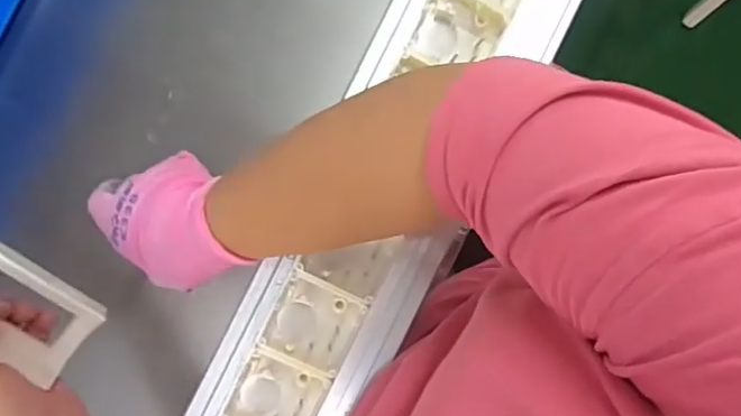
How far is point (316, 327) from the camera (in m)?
0.388
